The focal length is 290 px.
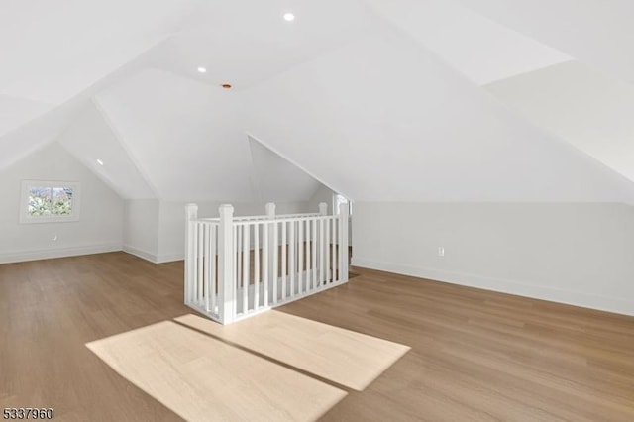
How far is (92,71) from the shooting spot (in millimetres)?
1960

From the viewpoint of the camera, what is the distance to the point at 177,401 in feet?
5.26

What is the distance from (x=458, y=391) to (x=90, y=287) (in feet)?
14.1

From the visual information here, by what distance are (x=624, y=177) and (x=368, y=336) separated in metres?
2.29

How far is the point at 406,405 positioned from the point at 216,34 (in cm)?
296

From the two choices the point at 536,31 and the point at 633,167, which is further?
the point at 633,167

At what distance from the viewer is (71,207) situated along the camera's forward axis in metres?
6.11

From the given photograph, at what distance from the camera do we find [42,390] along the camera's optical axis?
1688mm

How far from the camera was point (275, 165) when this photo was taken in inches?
232

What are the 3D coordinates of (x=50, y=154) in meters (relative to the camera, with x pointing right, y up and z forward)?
(-5.25, 1.12, 5.80)

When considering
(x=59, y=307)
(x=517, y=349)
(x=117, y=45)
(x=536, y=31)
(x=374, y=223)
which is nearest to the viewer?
(x=536, y=31)

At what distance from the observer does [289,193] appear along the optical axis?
7.07 meters

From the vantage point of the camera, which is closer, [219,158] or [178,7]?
[178,7]

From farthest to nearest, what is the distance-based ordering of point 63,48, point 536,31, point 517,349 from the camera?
point 517,349 → point 63,48 → point 536,31

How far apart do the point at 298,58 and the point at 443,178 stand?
87.4 inches

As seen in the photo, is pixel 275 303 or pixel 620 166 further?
pixel 275 303

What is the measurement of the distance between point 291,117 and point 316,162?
2.94 ft

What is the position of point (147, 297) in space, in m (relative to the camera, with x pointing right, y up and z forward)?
(-1.96, -1.00, 3.40)

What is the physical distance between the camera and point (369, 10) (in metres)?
2.10

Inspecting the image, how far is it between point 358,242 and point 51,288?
436cm

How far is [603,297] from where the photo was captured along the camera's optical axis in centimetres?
305

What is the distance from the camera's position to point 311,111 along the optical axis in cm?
356

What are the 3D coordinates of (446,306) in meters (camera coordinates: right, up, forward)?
(1.38, -1.02, 3.14)
